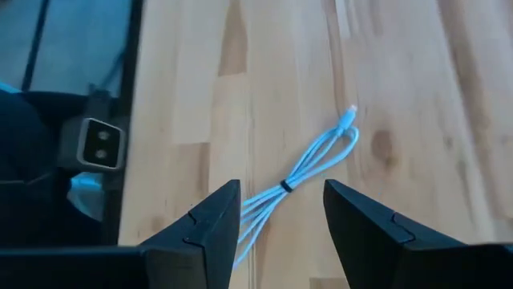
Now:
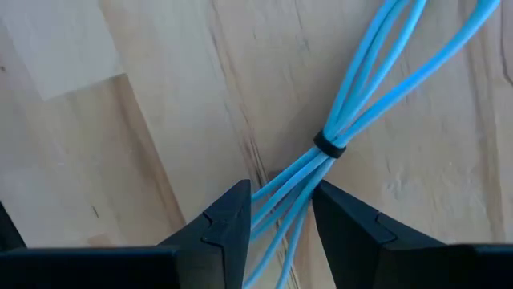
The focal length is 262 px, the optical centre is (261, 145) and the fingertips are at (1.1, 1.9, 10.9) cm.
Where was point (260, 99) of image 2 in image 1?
[261, 165]
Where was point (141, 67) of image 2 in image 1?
[217, 141]
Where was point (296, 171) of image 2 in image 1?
[266, 194]
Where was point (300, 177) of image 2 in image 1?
[268, 197]
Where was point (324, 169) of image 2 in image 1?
[282, 196]
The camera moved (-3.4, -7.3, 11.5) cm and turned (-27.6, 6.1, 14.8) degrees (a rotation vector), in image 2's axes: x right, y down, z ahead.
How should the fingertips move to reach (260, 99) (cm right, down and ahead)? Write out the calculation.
Same point in image 1: (261, 165)
Lens distortion: small
Corrected for the turn = (261, 165) rotated by (27.6, -6.1, -14.8) degrees = (220, 37)
Disparity in y = 37 − 99 = -62 px
Pixels from centre = 37 − 145 = -108 px
Depth = (focal length × move down − pixels from centre × move ahead) / disparity = (262 × (-7.3) − (-108) × 11.5) / (-62) = (-1912.6 − (-1242)) / (-62) = -670.6 / (-62) = 10.8 cm
Right of the camera = (x − centre x) × depth / focal length = (260 − 261) × 10.8 / 262 = 0.0 cm
Down from the camera = (y − centre y) × depth / focal length = (99 − 145) × 10.8 / 262 = -1.9 cm
From the fingertips = (right, down, depth) − fingertips = (0.0, -1.9, 10.8) − (1.1, 1.9, 10.9) = (-1.1, -3.8, -0.1) cm
If I closed now, would that point be between the fingertips? no
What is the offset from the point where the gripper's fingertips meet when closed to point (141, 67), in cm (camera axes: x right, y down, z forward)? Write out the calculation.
Same point in image 1: (217, 141)
Lens distortion: small
Corrected for the turn = (217, 141) rotated by (27.6, -6.1, -14.8) degrees = (162, 21)
Disparity in y = 21 − 67 = -46 px
Pixels from centre = 21 − 145 = -124 px
Depth = (focal length × move down − pixels from centre × move ahead) / disparity = (262 × (-7.3) − (-124) × 11.5) / (-46) = (-1912.6 − (-1426)) / (-46) = -486.6 / (-46) = 10.6 cm
Right of the camera = (x − centre x) × depth / focal length = (141 − 261) × 10.6 / 262 = -4.9 cm
Down from the camera = (y − centre y) × depth / focal length = (67 − 145) × 10.6 / 262 = -3.2 cm
From the fingertips = (right, down, depth) − fingertips = (-4.9, -3.2, 10.6) − (1.1, 1.9, 10.9) = (-6.0, -5.1, -0.3) cm
If I closed now, would that point be between the fingertips? no
